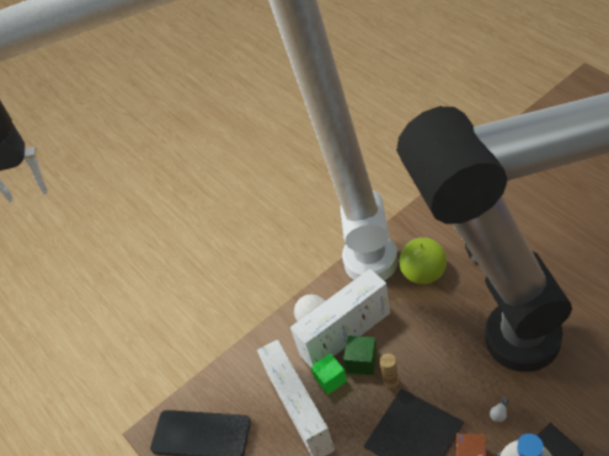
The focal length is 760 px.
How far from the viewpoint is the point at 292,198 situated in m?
2.524

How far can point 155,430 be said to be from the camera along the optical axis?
47.61 inches

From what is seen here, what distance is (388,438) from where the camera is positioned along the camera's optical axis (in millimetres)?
1138

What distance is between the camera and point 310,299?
125.8 cm

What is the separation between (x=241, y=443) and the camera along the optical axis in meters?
1.170

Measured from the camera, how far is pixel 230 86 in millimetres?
2938

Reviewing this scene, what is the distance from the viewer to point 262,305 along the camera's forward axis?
2.274 metres

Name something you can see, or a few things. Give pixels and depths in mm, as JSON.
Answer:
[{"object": "cube", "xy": [329, 374], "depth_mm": 1185}, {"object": "phone", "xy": [201, 434], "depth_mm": 1191}, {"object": "box", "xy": [342, 317], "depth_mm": 1192}]

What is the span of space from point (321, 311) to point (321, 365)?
0.085m

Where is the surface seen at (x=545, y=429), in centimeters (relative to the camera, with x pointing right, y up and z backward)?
(34.6, -29.0, -107.6)

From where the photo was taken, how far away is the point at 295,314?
1.265 meters

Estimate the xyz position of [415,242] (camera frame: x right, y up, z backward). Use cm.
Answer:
(18.6, -2.5, -127.6)
